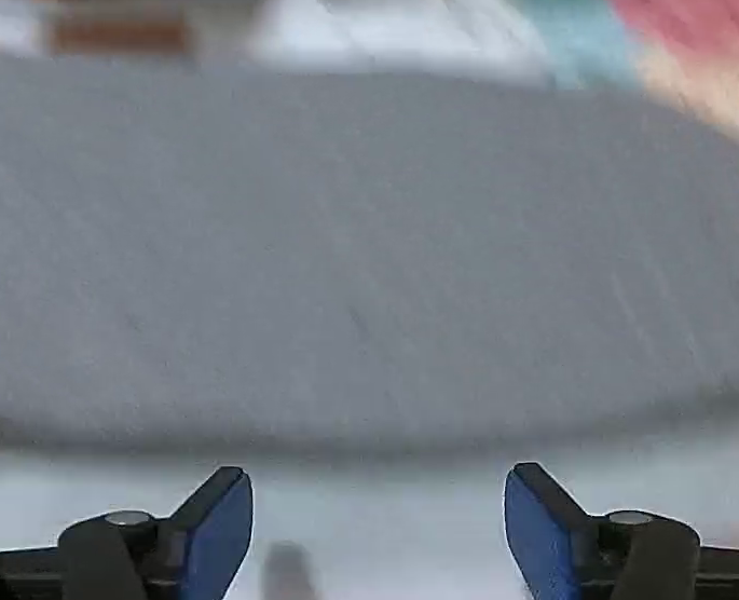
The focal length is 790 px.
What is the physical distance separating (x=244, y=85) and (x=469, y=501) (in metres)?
0.194

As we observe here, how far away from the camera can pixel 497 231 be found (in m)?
0.272

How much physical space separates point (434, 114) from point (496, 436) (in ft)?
0.473

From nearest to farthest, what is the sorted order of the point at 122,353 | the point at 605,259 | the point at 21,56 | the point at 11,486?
the point at 11,486 → the point at 122,353 → the point at 605,259 → the point at 21,56

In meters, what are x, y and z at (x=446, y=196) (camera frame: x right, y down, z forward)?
(0.027, -0.036, 0.280)

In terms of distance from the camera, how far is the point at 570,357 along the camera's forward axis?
0.782 ft

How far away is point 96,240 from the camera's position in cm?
24.8

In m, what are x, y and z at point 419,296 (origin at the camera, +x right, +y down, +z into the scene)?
(0.015, -0.001, 0.249)

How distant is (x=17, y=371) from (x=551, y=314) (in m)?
0.161

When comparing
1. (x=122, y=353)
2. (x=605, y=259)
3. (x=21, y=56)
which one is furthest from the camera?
(x=21, y=56)

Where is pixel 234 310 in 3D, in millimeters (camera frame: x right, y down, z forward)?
(-40, 3, 236)

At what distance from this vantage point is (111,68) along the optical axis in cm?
31.7

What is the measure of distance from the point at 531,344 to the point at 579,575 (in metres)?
0.151

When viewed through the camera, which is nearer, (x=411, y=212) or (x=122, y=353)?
(x=122, y=353)

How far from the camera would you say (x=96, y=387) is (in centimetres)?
21.0

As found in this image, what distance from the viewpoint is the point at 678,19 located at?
334 millimetres

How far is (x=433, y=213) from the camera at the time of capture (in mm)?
276

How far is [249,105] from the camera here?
12.07 inches

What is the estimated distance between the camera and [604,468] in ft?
0.697

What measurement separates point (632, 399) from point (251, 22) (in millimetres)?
241

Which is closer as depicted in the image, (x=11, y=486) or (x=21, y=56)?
(x=11, y=486)

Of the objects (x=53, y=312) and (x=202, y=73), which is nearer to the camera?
(x=53, y=312)

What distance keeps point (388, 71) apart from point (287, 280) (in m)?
0.124
